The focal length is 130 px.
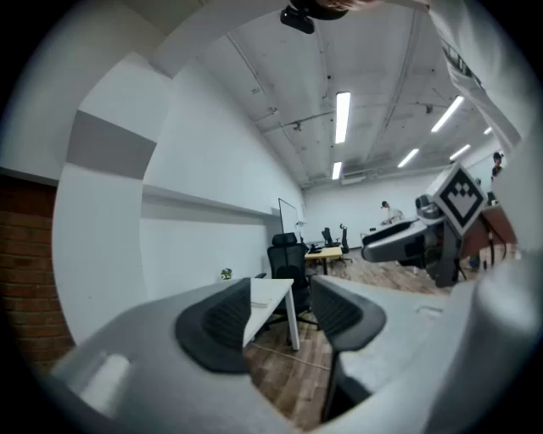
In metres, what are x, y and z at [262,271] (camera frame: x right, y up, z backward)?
(-0.169, -0.744, -1.651)

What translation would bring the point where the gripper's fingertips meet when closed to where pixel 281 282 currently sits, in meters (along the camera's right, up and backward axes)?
(0.042, -0.479, -0.856)

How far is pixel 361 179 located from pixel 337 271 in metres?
3.360

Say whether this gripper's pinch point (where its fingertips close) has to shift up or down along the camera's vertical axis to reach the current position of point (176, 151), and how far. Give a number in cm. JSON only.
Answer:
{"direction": "up", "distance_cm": 48.3}

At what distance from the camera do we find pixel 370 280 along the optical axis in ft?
5.914

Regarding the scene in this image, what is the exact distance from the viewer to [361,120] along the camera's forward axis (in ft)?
6.650

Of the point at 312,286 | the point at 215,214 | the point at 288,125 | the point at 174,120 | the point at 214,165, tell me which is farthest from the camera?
the point at 288,125

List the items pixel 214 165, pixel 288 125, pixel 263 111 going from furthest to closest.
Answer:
1. pixel 288 125
2. pixel 263 111
3. pixel 214 165

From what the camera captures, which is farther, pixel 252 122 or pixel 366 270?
pixel 366 270

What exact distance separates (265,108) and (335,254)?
7.970ft

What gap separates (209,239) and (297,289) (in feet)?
3.671

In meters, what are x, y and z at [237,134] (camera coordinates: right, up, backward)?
(-0.460, 1.004, -1.362)

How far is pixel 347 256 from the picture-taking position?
361.8 centimetres

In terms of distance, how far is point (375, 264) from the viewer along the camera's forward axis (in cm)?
240.6

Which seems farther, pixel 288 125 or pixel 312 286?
pixel 288 125

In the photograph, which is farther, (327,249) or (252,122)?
(327,249)

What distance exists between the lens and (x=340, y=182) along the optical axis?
4.428m

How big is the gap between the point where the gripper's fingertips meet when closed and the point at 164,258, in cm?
91.2

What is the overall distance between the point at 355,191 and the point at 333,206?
1029 mm

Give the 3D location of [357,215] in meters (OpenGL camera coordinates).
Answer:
(2.904, 0.043, -4.062)

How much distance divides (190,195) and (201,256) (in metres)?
0.481

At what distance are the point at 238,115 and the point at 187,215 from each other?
150.8cm

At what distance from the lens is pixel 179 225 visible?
0.787 metres

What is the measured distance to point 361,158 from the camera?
11.355 feet

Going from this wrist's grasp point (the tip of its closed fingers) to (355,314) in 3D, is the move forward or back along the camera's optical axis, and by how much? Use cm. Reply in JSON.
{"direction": "back", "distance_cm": 6.4}

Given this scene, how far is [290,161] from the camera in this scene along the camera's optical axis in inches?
125.33

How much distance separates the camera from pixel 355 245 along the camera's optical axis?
153.07 inches
